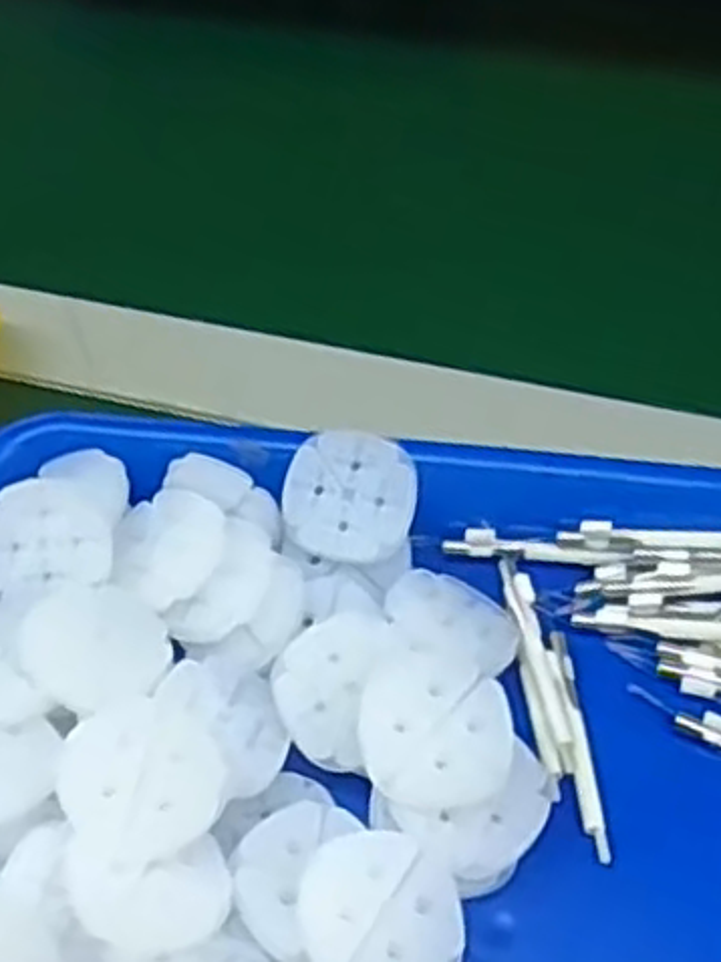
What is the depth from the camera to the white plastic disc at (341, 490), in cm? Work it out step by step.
Edges: (281, 498), (418, 498)
True size across the line of sight ≈ 3.7 cm
Size in the image = 418 - 281 = 137 px
Focal length ≈ 1180 px
Depth = focal length * true size / size in the image = 1180 * 3.7 / 137 = 31.9 cm
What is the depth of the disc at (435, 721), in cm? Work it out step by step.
Edges: (433, 653), (433, 811)
True size across the line of sight ≈ 3.6 cm
Size in the image = 811 - 653 = 158 px
Depth = focal length * true size / size in the image = 1180 * 3.6 / 158 = 26.9 cm
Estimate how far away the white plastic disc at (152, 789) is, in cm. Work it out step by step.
Edges: (57, 777), (228, 777)
True size across the line of sight ≈ 3.8 cm
Size in the image = 228 - 57 = 171 px
Depth = focal length * true size / size in the image = 1180 * 3.8 / 171 = 26.2 cm
